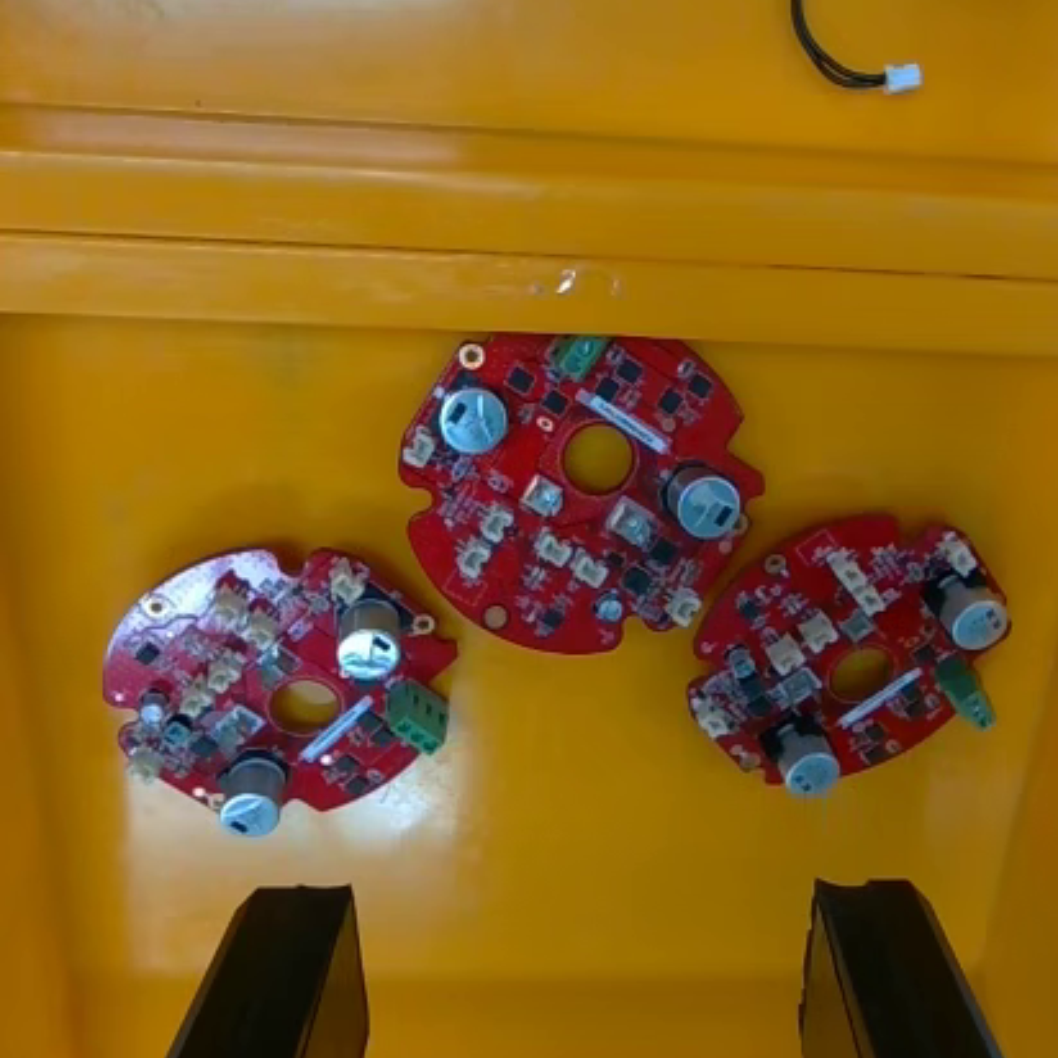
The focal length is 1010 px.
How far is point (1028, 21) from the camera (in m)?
0.243
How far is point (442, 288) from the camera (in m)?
0.191
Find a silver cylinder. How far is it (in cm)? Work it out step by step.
Location: (255, 799)
Edge pixels: (247, 835), (257, 759)
Size in pixels = √((257 - 247)² + (835 - 759)²) = 77 px
Physical size ≈ 2.0 cm
Depth = focal length · physical size / size in pixels = 1010 · 2.0 / 77 = 26.2 cm
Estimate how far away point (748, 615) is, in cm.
27.3
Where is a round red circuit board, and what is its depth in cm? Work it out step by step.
Location: (781, 656)
Edge pixels: (691, 710), (996, 588)
Size in pixels = √((996 - 691)² + (710 - 588)²) = 328 px
Physical size ≈ 8.9 cm
Depth = focal length · physical size / size in pixels = 1010 · 8.9 / 328 = 27.4 cm
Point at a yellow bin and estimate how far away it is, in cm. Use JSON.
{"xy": [296, 34], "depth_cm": 23.5}
